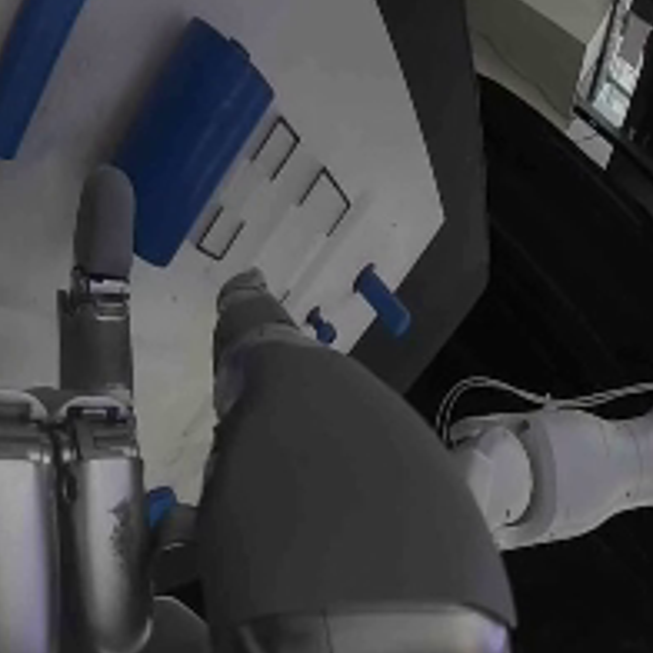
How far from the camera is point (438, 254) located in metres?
0.483

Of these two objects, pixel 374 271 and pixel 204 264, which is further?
pixel 374 271

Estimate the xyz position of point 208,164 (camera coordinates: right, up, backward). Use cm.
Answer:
(-3.4, 3.9, -13.0)

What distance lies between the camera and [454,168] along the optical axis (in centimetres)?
38.5

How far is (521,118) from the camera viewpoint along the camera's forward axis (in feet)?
4.792

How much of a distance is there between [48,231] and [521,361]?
1446mm

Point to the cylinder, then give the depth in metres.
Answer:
[201, 131], 0.124 metres

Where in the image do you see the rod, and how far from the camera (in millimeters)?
(34, 44), 85 millimeters

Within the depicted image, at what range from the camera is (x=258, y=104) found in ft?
0.426

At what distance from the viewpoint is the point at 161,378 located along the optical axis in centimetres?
23.0

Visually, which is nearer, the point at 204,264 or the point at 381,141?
the point at 204,264

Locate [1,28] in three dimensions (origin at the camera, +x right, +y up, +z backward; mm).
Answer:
(-78, 66, -85)

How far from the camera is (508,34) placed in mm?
1361

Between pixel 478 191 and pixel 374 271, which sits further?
pixel 478 191

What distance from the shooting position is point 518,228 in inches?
56.56

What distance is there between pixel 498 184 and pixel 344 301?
4.280 ft

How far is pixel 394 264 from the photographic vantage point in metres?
0.388

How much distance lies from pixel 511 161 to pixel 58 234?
5.161 feet

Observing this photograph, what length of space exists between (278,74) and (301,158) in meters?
0.032
